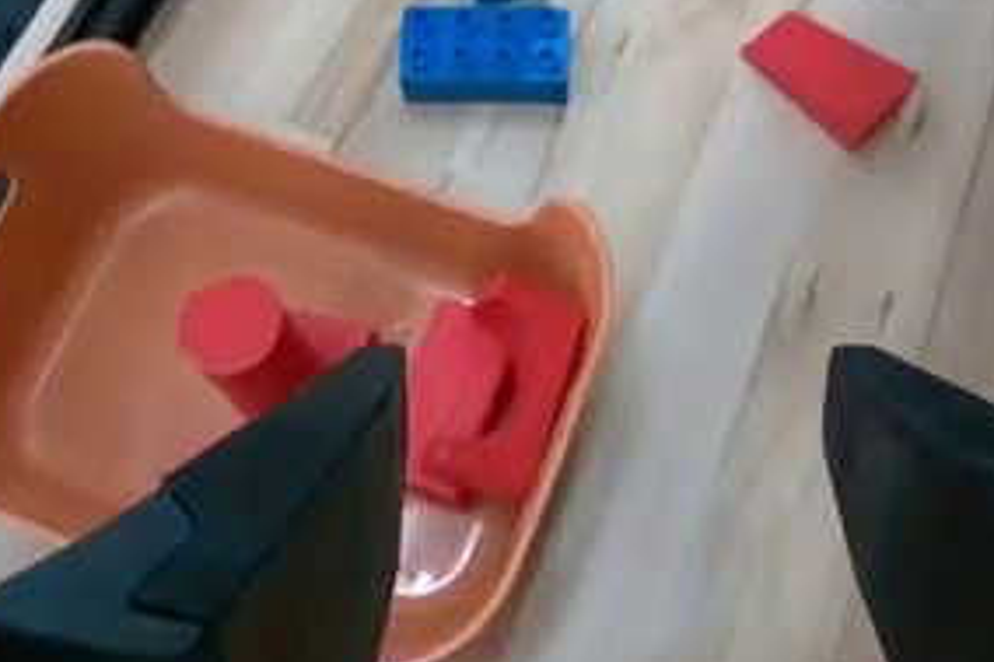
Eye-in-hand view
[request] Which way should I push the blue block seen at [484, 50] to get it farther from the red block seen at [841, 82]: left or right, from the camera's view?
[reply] Left
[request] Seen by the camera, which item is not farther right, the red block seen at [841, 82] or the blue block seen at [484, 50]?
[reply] The blue block
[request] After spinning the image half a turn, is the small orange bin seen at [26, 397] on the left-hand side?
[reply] No
